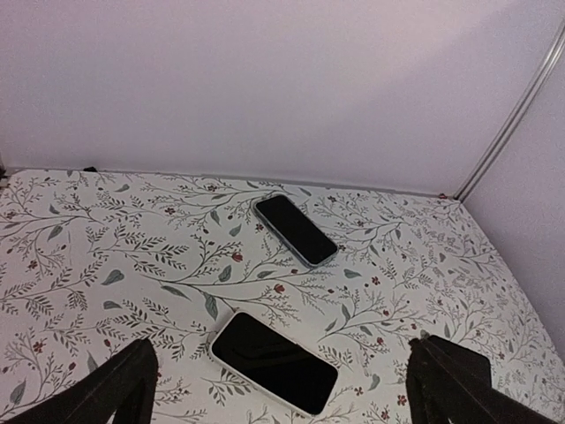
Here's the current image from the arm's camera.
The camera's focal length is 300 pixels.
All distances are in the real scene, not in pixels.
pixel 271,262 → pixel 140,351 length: 35 centimetres
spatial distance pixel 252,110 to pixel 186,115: 11 centimetres
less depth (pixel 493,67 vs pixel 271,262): Pixel 271,262
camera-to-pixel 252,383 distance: 29 centimetres
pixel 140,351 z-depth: 8 centimetres
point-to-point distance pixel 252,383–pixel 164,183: 34 centimetres
